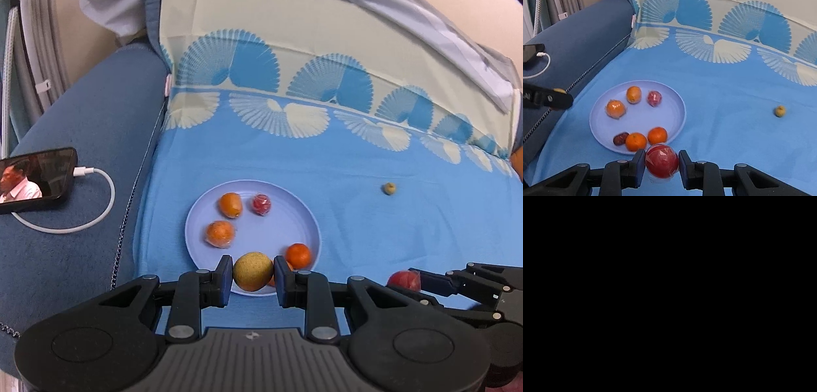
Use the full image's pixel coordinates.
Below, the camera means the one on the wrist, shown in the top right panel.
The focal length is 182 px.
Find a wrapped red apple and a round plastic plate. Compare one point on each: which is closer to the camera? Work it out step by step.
Wrapped red apple: at (661, 161), depth ≈ 12.9 cm
Round plastic plate: at (676, 104), depth ≈ 39.5 cm
Depths: 12.9 < 39.5
Closer to the camera: wrapped red apple
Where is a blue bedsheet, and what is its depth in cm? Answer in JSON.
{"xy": [737, 118], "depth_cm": 37.7}
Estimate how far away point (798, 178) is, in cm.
25.9
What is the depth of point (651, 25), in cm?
63.6
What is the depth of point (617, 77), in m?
0.488
